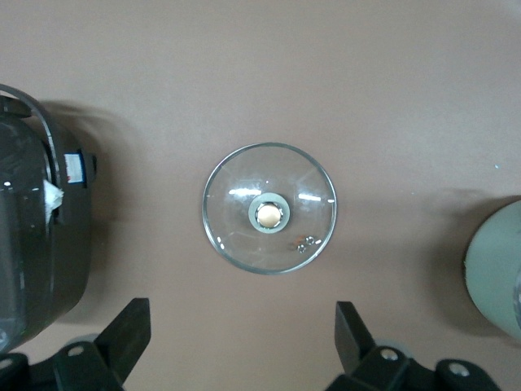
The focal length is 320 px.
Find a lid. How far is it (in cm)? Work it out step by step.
Location: (232, 204)
Edge pixels: (202, 208), (337, 208)
Apparent span = 337 - 202 = 135 px
Real span ≈ 24.4 cm
Distance = focal length · real span / apparent span = 320 · 24.4 / 135 = 57.8 cm
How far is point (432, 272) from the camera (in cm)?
57.7
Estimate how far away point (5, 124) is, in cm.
42.4
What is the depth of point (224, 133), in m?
0.559
